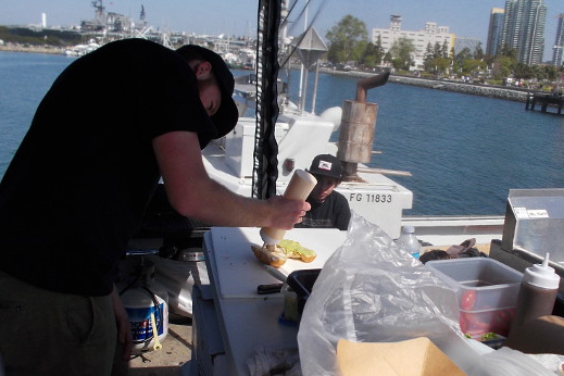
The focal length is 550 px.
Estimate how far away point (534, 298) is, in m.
1.003
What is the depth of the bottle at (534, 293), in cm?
103.9
